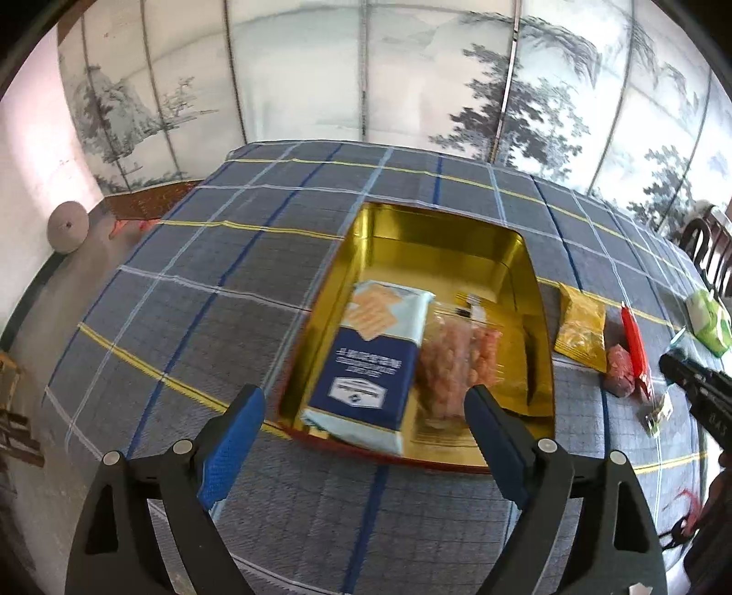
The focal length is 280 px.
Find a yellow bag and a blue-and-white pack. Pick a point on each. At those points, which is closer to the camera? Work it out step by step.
Yellow bag: at (580, 338), depth ≈ 22.3 cm
Blue-and-white pack: at (359, 397), depth ≈ 15.2 cm
Compare the depths: 15.2 < 22.3
Answer: blue-and-white pack
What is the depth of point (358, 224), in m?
0.27
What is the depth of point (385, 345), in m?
0.17
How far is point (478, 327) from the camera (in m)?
0.19
